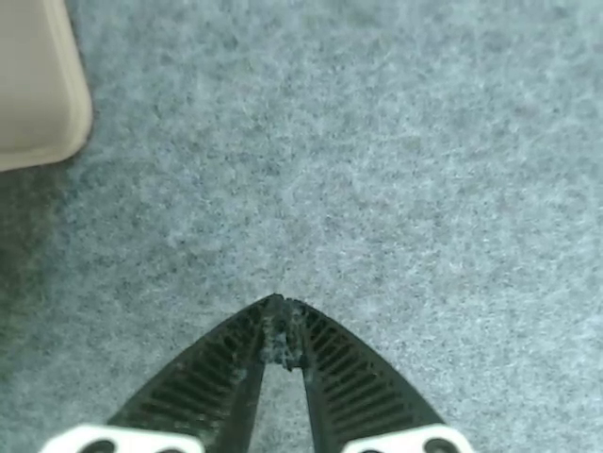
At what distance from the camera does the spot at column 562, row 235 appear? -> Estimated at 5.7 in.
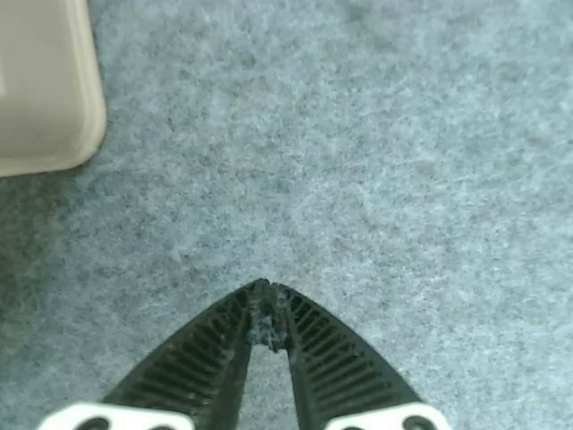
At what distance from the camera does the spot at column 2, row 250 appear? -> Estimated at 5.8 in.
